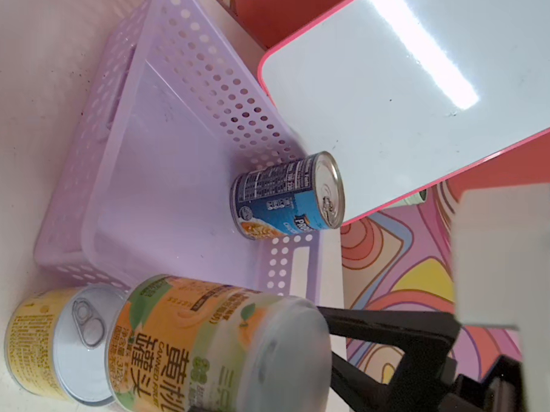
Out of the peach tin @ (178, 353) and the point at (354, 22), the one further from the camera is the point at (354, 22).
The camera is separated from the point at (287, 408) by 18 centimeters.
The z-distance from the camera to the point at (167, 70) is 42 centimeters.
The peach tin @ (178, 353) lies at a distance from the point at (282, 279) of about 37 centimeters.
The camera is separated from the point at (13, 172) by 26 centimeters.
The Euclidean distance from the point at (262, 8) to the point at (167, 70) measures 28 centimeters.
